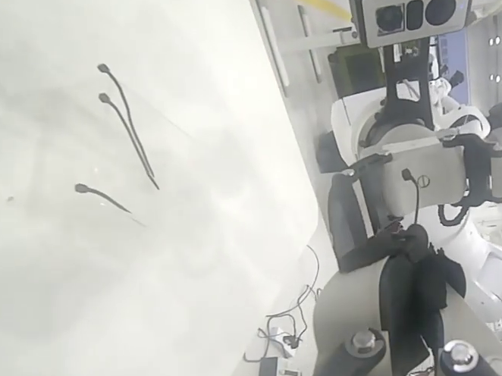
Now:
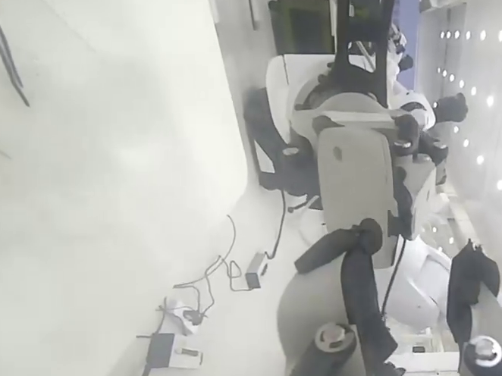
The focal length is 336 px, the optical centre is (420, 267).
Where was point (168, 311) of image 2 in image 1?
[271, 338]
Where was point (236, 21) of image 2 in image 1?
[303, 79]
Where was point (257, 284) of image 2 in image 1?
hidden
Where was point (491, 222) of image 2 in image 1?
out of view
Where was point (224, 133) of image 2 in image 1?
[297, 178]
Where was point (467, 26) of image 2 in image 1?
out of view
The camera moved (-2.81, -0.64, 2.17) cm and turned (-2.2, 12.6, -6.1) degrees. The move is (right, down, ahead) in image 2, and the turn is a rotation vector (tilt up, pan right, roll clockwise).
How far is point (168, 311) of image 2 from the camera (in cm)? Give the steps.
In image 1: (271, 338)
Lens distortion: small
Corrected for the turn = (271, 338) rotated by (2.2, -12.6, 6.1) degrees = (166, 311)
Shift in x = 166 - 168 = -2 px, too small to triangulate
Depth ~ 137.6 cm
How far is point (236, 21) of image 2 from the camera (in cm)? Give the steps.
In image 1: (303, 79)
Lens distortion: small
Corrected for the turn = (303, 79) rotated by (2.2, -12.6, 6.1) degrees = (233, 23)
Shift in x = 233 - 236 = -3 px, too small to triangulate
Depth ~ 196.4 cm
